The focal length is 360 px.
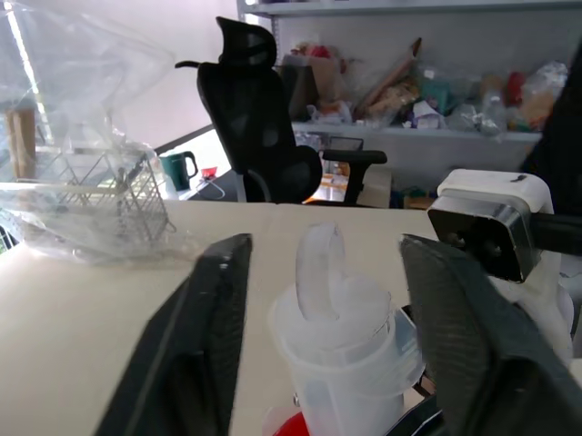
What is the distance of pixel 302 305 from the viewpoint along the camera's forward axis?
0.104m

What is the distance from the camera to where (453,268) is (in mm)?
77

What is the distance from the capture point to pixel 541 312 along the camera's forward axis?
168 mm

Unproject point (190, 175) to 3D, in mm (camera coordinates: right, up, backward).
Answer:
(-405, 175, -1444)

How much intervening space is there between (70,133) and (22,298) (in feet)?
0.678

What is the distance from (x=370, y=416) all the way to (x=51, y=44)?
0.446 meters

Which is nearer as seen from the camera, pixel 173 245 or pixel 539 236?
pixel 539 236

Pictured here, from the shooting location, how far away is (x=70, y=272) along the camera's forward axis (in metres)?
0.469

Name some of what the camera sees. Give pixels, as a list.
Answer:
- ring-shaped plunger handle (318, 272)

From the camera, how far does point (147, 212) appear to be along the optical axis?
1.529 feet

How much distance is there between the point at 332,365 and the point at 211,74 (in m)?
0.953

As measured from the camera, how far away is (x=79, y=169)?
0.402 m

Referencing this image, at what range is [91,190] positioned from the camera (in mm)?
416

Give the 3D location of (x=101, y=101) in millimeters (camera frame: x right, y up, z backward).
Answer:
(-216, 135, -405)

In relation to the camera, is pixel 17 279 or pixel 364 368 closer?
pixel 364 368

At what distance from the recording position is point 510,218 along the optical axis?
0.474 feet

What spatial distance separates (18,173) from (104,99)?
0.132 meters

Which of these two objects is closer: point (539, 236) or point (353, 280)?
point (353, 280)
